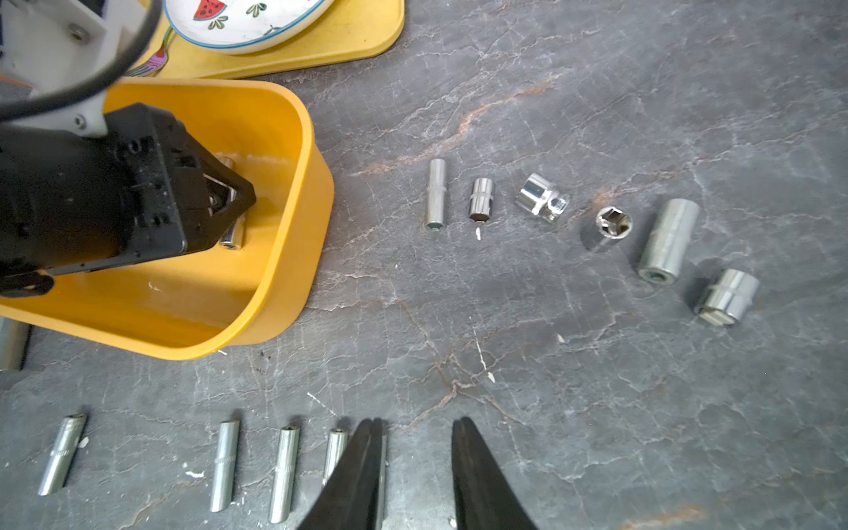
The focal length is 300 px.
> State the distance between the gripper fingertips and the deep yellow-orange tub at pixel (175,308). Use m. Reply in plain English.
About 0.23 m.
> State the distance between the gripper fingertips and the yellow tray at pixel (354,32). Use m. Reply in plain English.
About 0.32 m.
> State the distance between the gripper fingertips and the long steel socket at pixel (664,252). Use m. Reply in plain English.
About 0.17 m.
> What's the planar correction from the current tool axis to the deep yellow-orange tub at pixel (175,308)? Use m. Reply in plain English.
It's 0.19 m left and 0.04 m down in the gripper's frame.
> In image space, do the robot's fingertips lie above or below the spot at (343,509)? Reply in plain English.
In the photo, the robot's fingertips are above the spot at (343,509).
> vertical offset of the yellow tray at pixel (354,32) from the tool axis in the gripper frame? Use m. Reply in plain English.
The gripper's vertical error to the yellow tray at pixel (354,32), expressed in its own frame, is 0.15 m up.
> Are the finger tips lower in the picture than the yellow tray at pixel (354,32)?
Yes.
